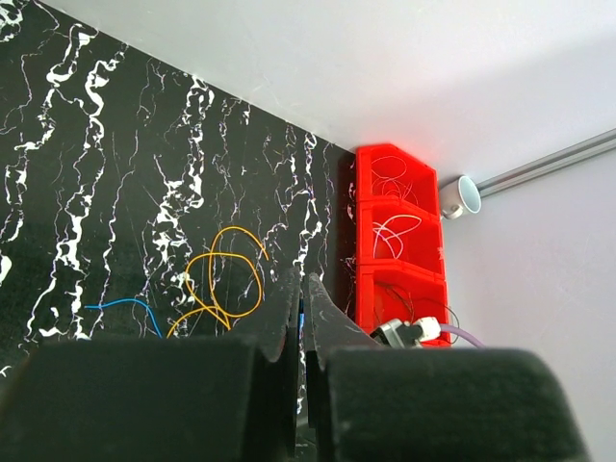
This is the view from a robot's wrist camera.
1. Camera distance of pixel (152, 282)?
It's about 46 cm away.
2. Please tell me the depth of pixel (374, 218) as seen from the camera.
70 cm or so.
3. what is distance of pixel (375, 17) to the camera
Depth: 47 cm.
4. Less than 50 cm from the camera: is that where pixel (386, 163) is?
No
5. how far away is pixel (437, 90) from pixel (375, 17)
I get 17 cm.
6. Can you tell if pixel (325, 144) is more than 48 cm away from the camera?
Yes
